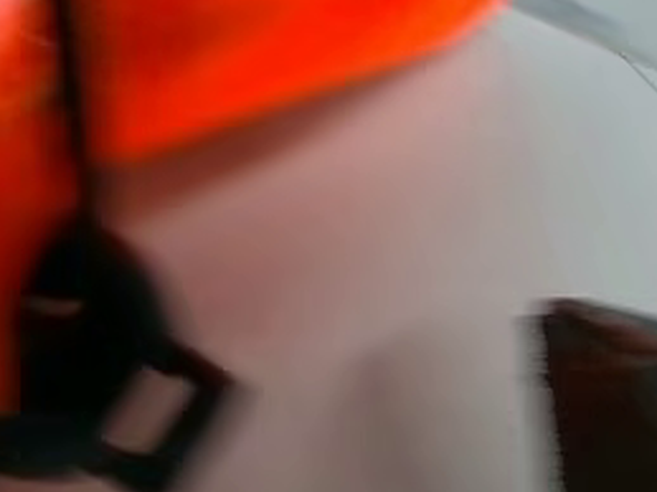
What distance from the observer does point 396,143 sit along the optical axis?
17.4 cm

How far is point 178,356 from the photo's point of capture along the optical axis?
109 millimetres

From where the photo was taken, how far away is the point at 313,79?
0.512 feet

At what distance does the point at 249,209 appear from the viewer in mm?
146

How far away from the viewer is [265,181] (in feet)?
0.500
